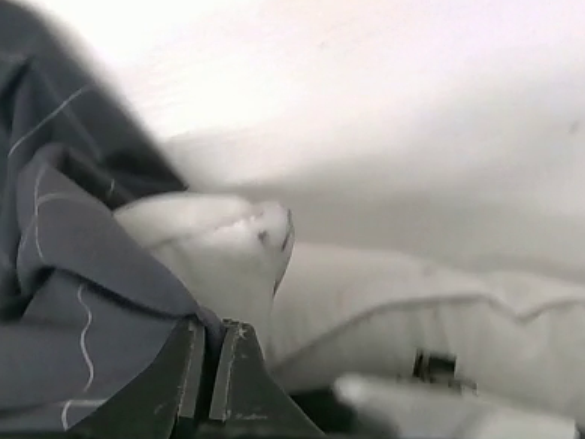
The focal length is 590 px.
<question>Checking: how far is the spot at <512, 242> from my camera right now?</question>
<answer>14.6 inches</answer>
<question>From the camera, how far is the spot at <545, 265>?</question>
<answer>14.6 inches</answer>
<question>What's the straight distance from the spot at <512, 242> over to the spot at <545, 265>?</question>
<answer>1.0 inches</answer>
